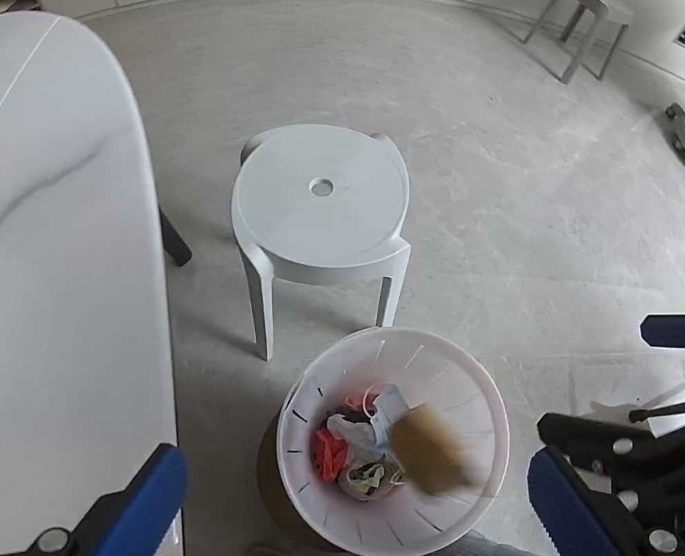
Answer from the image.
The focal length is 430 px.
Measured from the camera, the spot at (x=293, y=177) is 634 millimetres away.
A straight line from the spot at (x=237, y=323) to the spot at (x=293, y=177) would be 459 millimetres long.
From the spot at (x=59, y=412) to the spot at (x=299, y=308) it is 808 millimetres.
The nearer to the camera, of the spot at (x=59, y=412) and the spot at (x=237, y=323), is the spot at (x=59, y=412).
